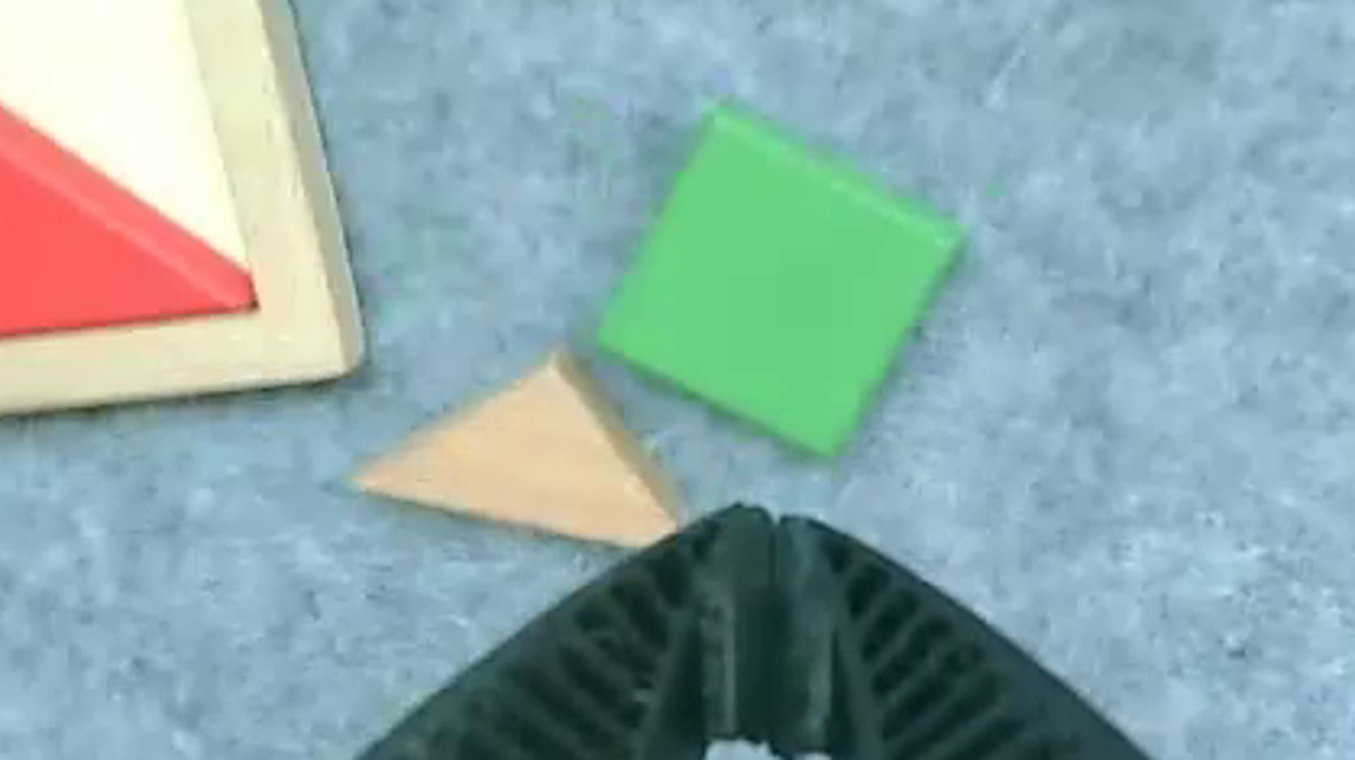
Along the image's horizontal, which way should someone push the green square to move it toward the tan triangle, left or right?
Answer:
left
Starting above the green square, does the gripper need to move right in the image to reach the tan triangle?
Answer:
no
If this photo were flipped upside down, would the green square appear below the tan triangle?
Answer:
yes
